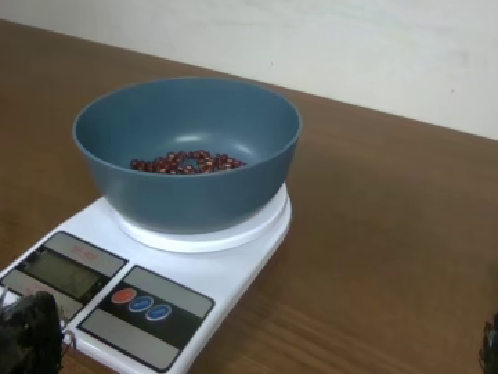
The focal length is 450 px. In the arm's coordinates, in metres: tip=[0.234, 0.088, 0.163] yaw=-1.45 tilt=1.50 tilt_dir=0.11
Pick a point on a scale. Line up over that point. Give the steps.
Scale: at (147, 287)
Going straight down, the gripper lands: below the image
Error right in the image ~ -0.080 m
Error up in the image ~ 0.153 m
Image right, in the arm's axes = (cos(yaw), sin(yaw)) = (cos(-1.45), sin(-1.45)) = (0.121, -0.993)
Image up, in the arm's axes = (-sin(yaw), cos(yaw)) = (0.993, 0.121)
Move = error right * image right + error up * image up = -0.080 * (0.121, -0.993) + 0.153 * (0.993, 0.121) = (0.142, 0.098) m
New position = tip + move = (0.234, 0.088) + (0.142, 0.098) = (0.376, 0.186) m
Length of the move = sqrt(0.142**2 + 0.098**2) = 0.173 m
Lined up before moving (within 0.02 m)? 0.173 >= 0.02, so no
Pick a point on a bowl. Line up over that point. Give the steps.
Bowl: at (190, 114)
Going straight down, the gripper lands: below the image
Error right in the image ~ -0.078 m
Error up in the image ~ 0.314 m
Image right, in the arm's axes = (cos(yaw), sin(yaw)) = (cos(-1.45), sin(-1.45)) = (0.121, -0.993)
Image up, in the arm's axes = (-sin(yaw), cos(yaw)) = (0.993, 0.121)
Move = error right * image right + error up * image up = -0.078 * (0.121, -0.993) + 0.314 * (0.993, 0.121) = (0.302, 0.115) m
New position = tip + move = (0.234, 0.088) + (0.302, 0.115) = (0.536, 0.203) m
Length of the move = sqrt(0.302**2 + 0.115**2) = 0.323 m
Lined up before moving (within 0.02 m)? 0.323 >= 0.02, so no
